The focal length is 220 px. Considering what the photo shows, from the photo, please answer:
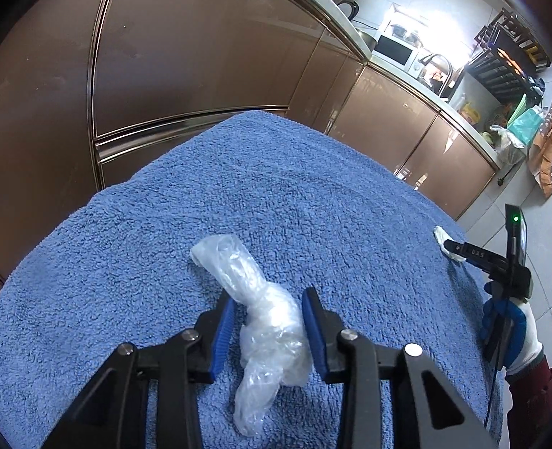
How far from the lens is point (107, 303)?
3.41 inches

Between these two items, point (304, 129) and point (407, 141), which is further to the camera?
point (407, 141)

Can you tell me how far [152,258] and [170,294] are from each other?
0.026 metres

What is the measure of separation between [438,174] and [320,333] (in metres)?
1.229

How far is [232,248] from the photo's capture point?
118 mm

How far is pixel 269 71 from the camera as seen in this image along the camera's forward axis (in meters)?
0.435

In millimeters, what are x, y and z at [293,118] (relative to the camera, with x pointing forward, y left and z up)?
(711, -61, 370)

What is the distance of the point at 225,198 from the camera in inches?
6.97

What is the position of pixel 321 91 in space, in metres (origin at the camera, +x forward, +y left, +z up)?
(0.730, -0.179, 0.513)

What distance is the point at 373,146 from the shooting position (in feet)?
3.482

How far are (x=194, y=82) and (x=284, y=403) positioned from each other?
1.412 ft

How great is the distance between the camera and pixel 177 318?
100mm

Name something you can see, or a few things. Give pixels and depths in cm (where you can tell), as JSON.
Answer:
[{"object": "crumpled clear plastic bag", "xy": [262, 317]}, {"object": "tissue", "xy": [442, 237], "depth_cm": 28.9}, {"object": "blue towel", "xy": [309, 194], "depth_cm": 22.7}]

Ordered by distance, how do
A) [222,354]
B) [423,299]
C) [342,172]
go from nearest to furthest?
1. [222,354]
2. [423,299]
3. [342,172]

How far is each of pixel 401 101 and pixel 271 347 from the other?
1.212m

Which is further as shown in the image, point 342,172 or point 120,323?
point 342,172

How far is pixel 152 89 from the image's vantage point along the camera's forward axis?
0.813 feet

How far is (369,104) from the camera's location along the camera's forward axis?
3.148 ft
